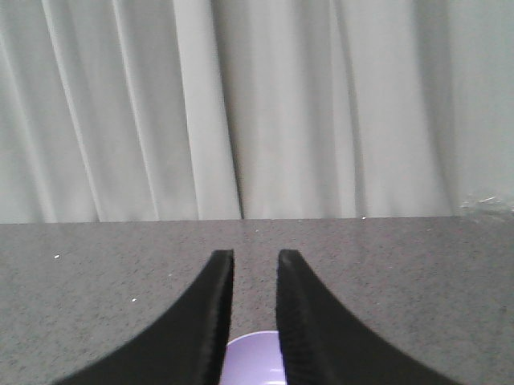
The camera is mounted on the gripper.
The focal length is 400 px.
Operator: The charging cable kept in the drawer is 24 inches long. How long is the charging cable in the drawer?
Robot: The charging cable is 24 inches long.
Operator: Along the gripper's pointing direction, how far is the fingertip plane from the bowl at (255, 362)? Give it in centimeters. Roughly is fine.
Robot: ~24 cm
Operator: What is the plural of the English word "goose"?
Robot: The plural of "goose" is "geese".
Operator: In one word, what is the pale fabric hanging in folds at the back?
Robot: Curtain
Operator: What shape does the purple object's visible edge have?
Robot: Its visible edge is curved, as if it were round.
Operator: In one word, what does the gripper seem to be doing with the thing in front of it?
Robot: Reaching
